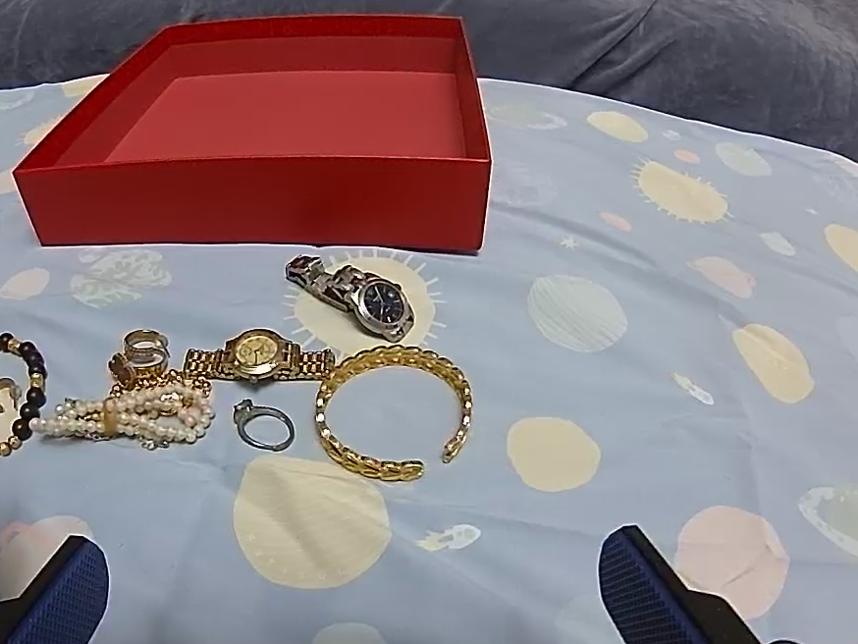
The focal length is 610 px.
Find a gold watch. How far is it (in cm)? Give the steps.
Position in the image: (257, 355)
Edge pixels: (186, 356), (333, 356)
Apparent size = 333 − 186 = 147 px
Physical size ≈ 6.0 cm
Depth = focal length × physical size ÷ apparent size = 610 × 6.0 ÷ 147 = 24.9 cm
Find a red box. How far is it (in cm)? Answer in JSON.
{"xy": [268, 130], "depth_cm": 37.9}
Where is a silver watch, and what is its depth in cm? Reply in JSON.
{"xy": [377, 302], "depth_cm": 24.8}
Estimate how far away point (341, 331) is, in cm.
25.2
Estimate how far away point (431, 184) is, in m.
0.26
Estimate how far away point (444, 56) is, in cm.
42.7
